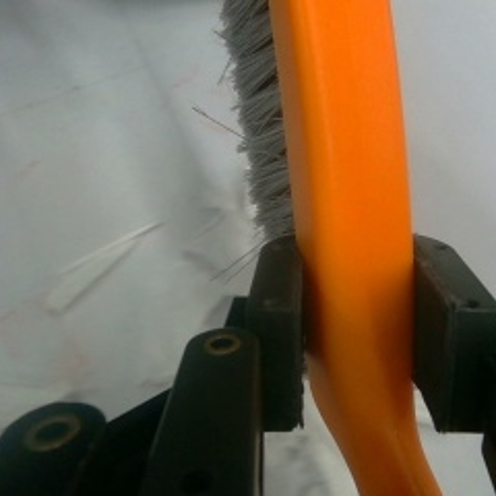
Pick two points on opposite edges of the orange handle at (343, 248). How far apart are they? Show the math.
Real span ≈ 2.2 cm
Edge pixels: (302, 253), (413, 242)
Span in the image = √((413 - 302)² + (253 - 242)²) = 112 px
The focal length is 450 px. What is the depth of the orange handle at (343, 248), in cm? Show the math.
Distance from the camera = focal length × real span / span in the image = 450 × 2.2 / 112 = 8.8 cm
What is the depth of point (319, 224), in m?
0.086
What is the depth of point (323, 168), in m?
0.084
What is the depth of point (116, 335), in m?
0.210
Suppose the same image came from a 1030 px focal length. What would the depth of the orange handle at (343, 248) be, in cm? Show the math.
Distance from the camera = focal length × real span / span in the image = 1030 × 2.2 / 112 = 20.2 cm
